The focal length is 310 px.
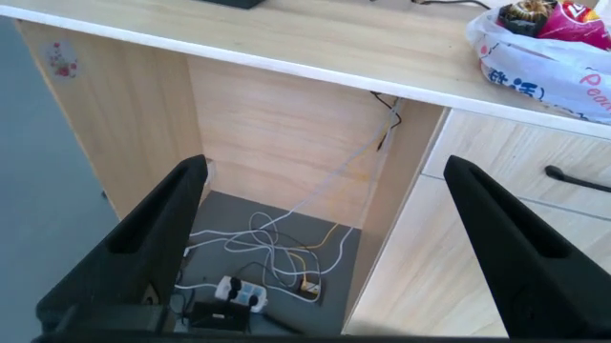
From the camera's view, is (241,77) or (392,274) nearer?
(392,274)

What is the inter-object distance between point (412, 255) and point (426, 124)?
0.294 meters

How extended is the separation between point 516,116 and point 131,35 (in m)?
0.591

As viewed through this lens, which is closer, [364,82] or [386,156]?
[364,82]

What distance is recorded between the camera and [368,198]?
48.09 inches

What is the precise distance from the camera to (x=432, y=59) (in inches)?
19.63

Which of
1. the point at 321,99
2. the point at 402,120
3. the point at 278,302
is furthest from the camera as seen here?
the point at 278,302

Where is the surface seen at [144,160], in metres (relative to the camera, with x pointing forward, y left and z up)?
(0.952, 0.503, 0.058)

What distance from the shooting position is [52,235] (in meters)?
1.227

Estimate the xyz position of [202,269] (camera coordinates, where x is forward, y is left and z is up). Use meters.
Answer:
(1.188, 0.402, -0.345)

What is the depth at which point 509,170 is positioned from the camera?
1.575 feet

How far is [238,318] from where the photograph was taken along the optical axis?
3.432 feet

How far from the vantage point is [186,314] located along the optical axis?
1.046 m

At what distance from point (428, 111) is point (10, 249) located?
5.046 feet

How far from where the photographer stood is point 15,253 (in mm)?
1165

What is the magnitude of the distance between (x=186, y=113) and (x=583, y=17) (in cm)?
103.0

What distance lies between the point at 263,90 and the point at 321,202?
1.712ft

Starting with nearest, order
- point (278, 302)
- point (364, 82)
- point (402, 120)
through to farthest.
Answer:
point (364, 82), point (402, 120), point (278, 302)

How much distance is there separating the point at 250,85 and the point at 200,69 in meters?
0.171

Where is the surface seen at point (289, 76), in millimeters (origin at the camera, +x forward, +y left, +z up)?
(964, 56, 319)

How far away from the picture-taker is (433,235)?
61.7 cm

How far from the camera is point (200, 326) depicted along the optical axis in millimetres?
1019

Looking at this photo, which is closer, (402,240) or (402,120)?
(402,240)
